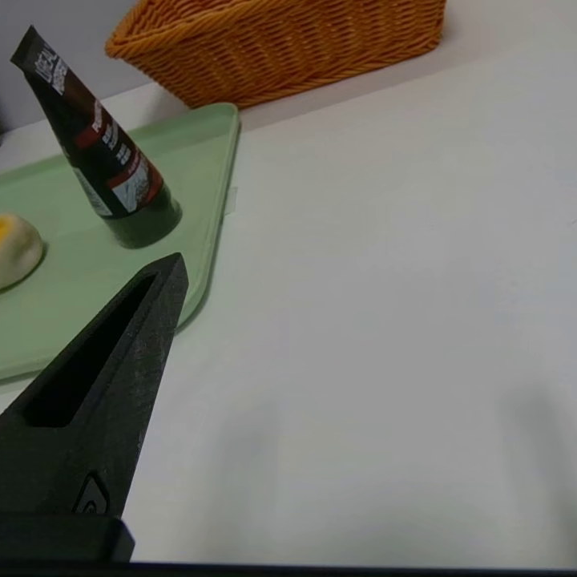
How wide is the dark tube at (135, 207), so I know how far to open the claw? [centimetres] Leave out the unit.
3.4
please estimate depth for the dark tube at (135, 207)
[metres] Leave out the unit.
0.318
